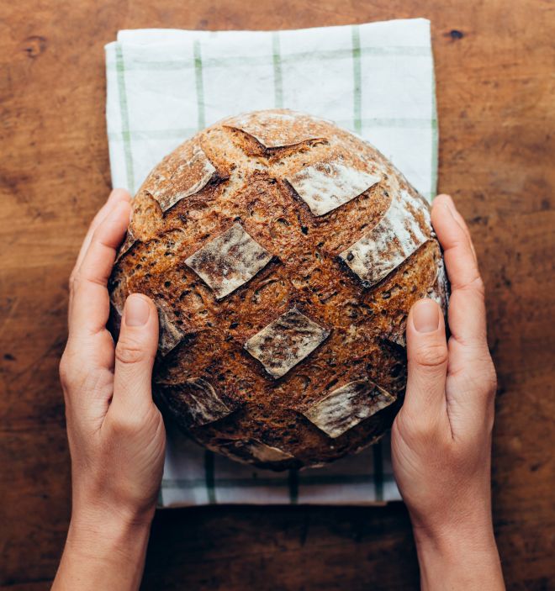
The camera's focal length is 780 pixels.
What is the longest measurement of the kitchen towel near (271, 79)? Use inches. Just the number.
11.0

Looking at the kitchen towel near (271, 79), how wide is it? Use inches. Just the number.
7.6

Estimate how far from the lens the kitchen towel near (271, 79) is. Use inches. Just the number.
18.3

